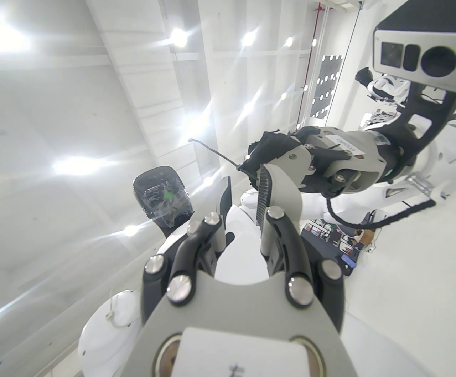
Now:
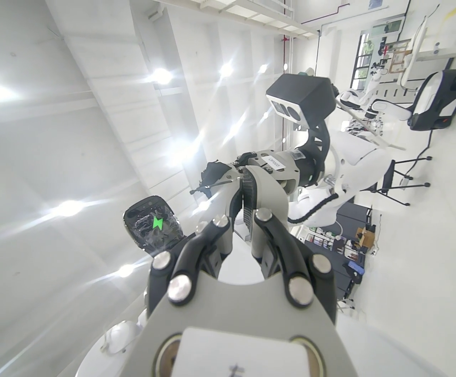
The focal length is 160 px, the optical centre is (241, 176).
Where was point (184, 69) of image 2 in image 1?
[204, 32]
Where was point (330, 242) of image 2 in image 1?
[327, 234]
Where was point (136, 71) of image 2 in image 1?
[153, 28]
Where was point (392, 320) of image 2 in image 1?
[375, 314]
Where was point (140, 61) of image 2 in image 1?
[157, 18]
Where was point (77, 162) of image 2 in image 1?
[89, 122]
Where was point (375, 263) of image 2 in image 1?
[369, 260]
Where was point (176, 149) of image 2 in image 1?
[186, 121]
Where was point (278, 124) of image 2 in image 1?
[295, 107]
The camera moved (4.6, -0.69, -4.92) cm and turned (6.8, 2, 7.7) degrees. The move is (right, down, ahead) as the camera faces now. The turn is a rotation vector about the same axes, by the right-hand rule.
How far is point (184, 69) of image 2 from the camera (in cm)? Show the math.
Match in image 1: (204, 32)
Lens distortion: small
With the camera's turn undone = (204, 32) rotated by (-6.8, -2, -7.7) degrees = (185, 68)
Parallax in x = 185 - 184 = 1 px, too small to triangulate
Depth ≈ 485.7 cm
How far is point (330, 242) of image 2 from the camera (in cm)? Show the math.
Match in image 1: (327, 234)
Lens distortion: small
With the camera's turn undone = (327, 234) rotated by (-6.8, -2, -7.7) degrees = (332, 243)
Parallax in x = 332 - 330 = 2 px, too small to triangulate
Depth ≈ 457.3 cm
